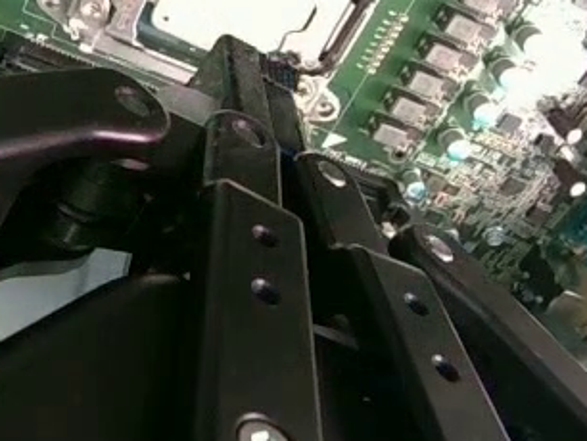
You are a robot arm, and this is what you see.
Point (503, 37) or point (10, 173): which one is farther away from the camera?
My answer is point (503, 37).
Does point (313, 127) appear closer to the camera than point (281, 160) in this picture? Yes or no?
no
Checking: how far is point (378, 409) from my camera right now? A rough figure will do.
Estimated at 9 cm.
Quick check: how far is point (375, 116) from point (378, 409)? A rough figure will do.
About 17 cm apart.
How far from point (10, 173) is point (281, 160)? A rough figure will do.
5 cm or so.
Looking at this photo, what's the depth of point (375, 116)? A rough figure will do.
Roughly 25 cm from the viewpoint.
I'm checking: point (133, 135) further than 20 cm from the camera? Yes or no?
no
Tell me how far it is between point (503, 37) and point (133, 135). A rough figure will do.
I get 17 cm.
